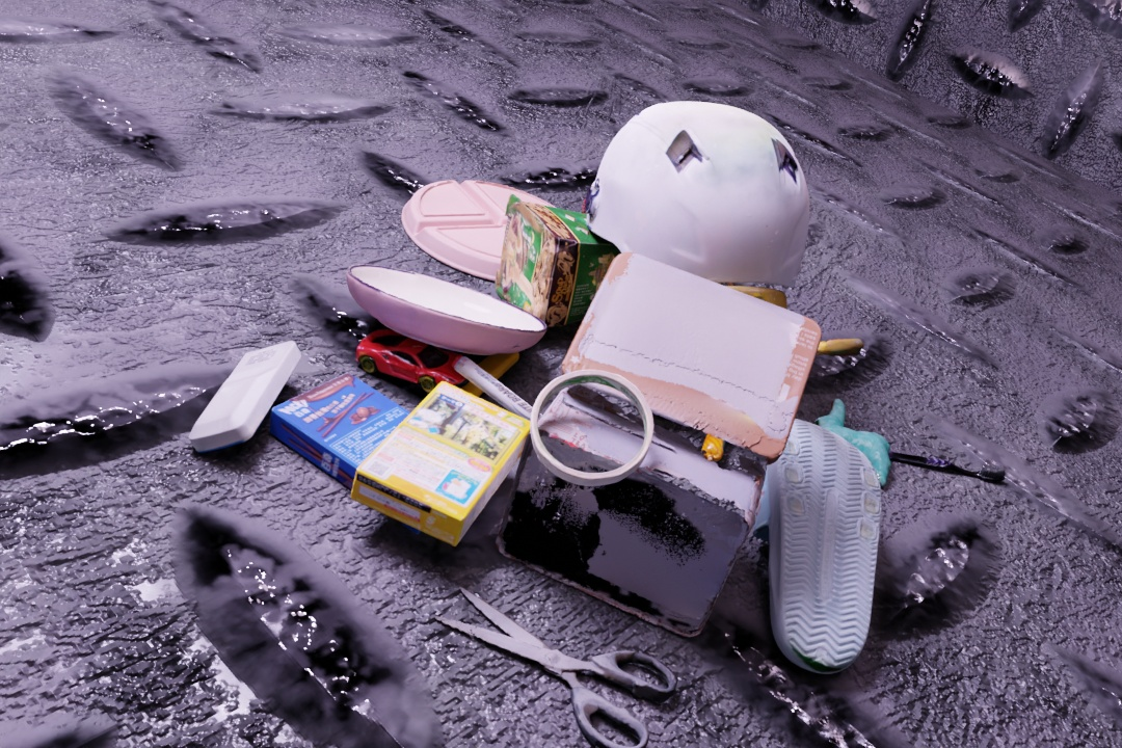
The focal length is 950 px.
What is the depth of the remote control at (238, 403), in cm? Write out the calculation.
Edge pixels: (284, 342), (207, 452)
Physical span across the line of sight ≈ 10.6 cm
Span in pixels = sqrt((284 - 207)^2 + (452 - 342)^2) = 134 px
Depth = focal length * physical span / span in pixels = 950 * 10.6 / 134 = 75.1 cm
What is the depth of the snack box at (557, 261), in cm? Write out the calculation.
Edge pixels: (506, 210), (608, 267)
Physical span across the line of sight ≈ 12.6 cm
Span in pixels = sqrt((608 - 506)^2 + (267 - 210)^2) = 117 px
Depth = focal length * physical span / span in pixels = 950 * 12.6 / 117 = 102.3 cm
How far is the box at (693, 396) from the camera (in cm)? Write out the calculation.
Edge pixels: (723, 287), (592, 597)
Physical span across the line of sight ≈ 25.7 cm
Span in pixels = sqrt((723 - 592)^2 + (597 - 287)^2) = 337 px
Depth = focal length * physical span / span in pixels = 950 * 25.7 / 337 = 72.4 cm
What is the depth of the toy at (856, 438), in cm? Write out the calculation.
Edge pixels: (817, 418), (886, 484)
Physical span across the line of sight ≈ 10.1 cm
Span in pixels = sqrt((886 - 817)^2 + (484 - 418)^2) = 95 px
Depth = focal length * physical span / span in pixels = 950 * 10.1 / 95 = 101.0 cm
